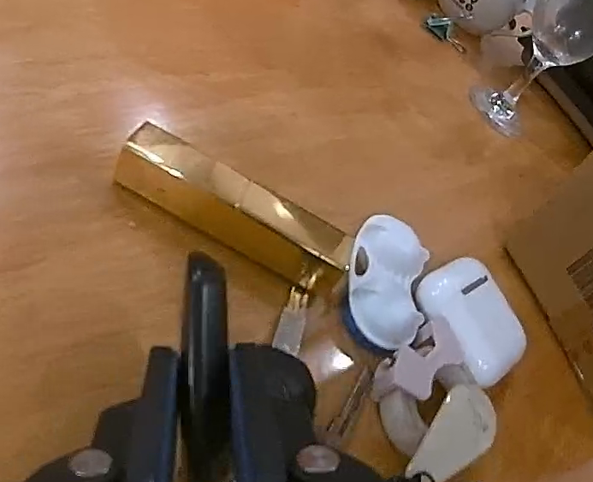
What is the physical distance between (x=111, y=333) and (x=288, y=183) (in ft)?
0.337

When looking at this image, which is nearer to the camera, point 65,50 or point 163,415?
point 163,415

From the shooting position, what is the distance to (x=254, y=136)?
0.228 metres

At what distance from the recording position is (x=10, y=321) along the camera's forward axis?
136 millimetres

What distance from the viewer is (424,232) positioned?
247mm

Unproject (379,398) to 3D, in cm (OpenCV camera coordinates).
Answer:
(3.0, 5.5, 17.8)

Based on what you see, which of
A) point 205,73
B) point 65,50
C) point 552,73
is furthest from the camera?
point 552,73

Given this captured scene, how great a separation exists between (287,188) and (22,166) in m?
0.107

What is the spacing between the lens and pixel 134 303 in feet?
0.524

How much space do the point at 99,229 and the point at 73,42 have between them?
0.339 ft

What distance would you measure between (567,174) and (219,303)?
1.143 feet

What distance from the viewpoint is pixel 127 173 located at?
0.173 metres

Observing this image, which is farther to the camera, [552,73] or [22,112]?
[552,73]

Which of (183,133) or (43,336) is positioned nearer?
(43,336)

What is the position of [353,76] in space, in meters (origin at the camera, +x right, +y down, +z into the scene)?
(0.036, -0.096, 0.299)

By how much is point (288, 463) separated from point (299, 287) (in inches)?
4.18

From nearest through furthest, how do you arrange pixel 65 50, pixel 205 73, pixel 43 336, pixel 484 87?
pixel 43 336, pixel 65 50, pixel 205 73, pixel 484 87

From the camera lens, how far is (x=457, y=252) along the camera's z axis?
250 mm

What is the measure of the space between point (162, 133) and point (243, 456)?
0.408 ft

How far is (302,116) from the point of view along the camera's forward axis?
25.3cm

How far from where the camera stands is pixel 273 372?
110 mm

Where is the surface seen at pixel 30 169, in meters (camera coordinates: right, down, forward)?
(-0.093, -0.025, 0.167)

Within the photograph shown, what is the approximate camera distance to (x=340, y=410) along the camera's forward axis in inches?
6.81
